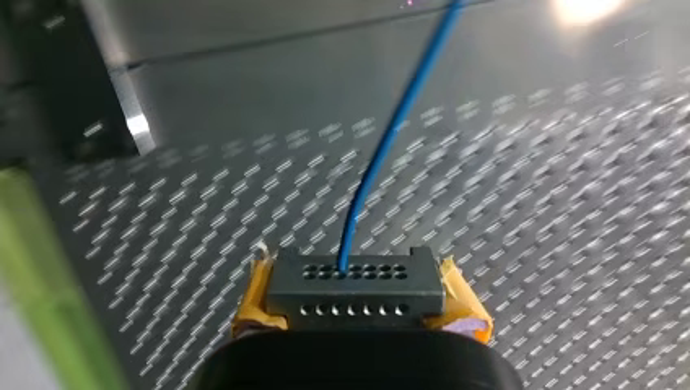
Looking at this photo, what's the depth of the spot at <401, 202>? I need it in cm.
The depth is 30.2 cm.
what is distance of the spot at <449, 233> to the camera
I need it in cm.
Maybe 30.9 cm.
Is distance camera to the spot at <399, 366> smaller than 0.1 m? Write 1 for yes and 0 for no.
1
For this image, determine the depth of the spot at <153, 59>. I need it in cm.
About 27.3 cm.
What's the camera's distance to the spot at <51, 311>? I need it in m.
That's 0.343 m.
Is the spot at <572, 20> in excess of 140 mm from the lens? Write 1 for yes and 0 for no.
1
